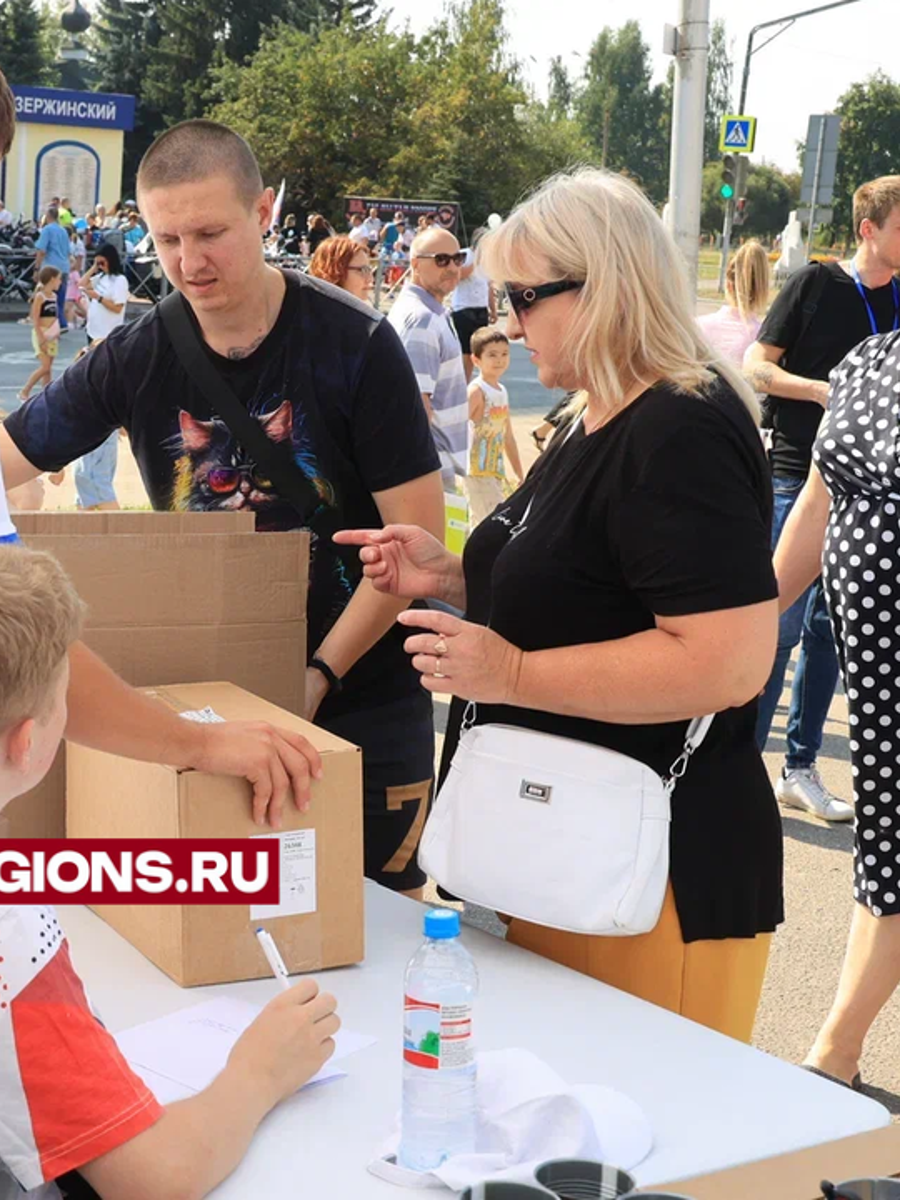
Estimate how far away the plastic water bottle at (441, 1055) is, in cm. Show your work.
Opposite edges: (446, 909), (434, 1169)
Physical span: about 21.9 cm
Apparent span = sqrt((446 - 434)^2 + (1169 - 909)^2) = 260 px
Focal length: about 1550 px
Distance = focal length * physical span / apparent span = 1550 * 21.9 / 260 = 130.6 cm
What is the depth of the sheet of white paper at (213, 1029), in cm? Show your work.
Opposite edges: (132, 1069), (371, 1038)
Physical span: about 24.2 cm
Apparent span = sqrt((371 - 132)^2 + (1069 - 1038)^2) = 241 px
Distance = focal length * physical span / apparent span = 1550 * 24.2 / 241 = 155.6 cm
